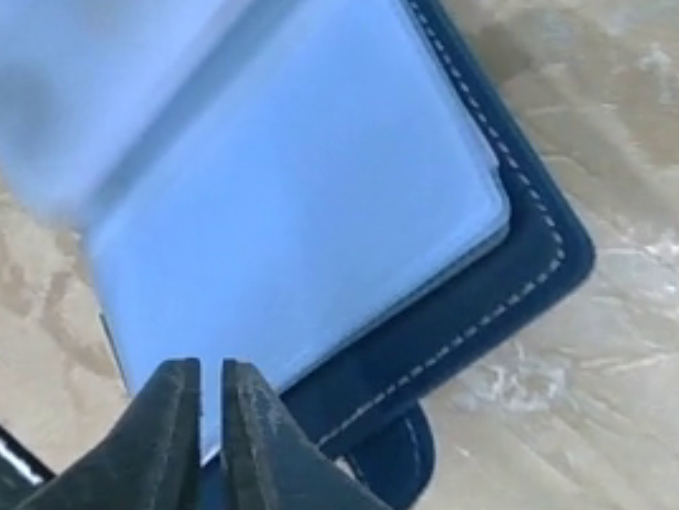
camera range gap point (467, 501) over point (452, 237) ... 2.8 inches
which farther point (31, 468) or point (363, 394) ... point (31, 468)
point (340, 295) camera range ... 6.6 inches
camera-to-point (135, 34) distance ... 7.6 inches
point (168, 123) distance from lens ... 7.8 inches
